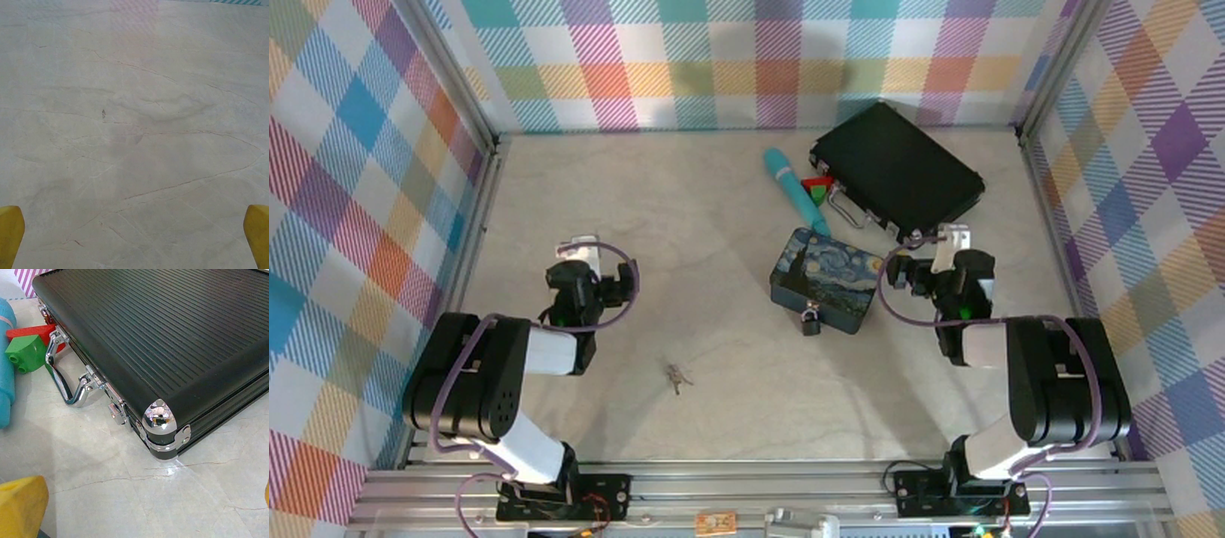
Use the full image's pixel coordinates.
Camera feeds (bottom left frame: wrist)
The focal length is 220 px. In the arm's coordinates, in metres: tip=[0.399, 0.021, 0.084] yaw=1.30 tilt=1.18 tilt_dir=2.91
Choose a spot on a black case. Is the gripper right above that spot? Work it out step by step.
Black case: at (188, 342)
Spot straight below the gripper: (165, 527)
Offset right in the image ≈ 0.025 m
Offset up in the image ≈ 0.104 m
Image right, in the arm's axes = (cos(yaw), sin(yaw)) = (cos(1.30), sin(1.30)) = (0.267, 0.964)
Image up, in the arm's axes = (-sin(yaw), cos(yaw)) = (-0.964, 0.267)
Move = offset right * image right + offset up * image up = 0.025 * (0.267, 0.964) + 0.104 * (-0.964, 0.267) = (-0.094, 0.052) m
New position = tip + move = (0.399, 0.021) + (-0.094, 0.052) = (0.305, 0.073) m
Length of the move = sqrt((-0.094)^2 + 0.052^2) = 0.107 m
Lined up (within 0.02 m)? 0.107 >= 0.02, so no
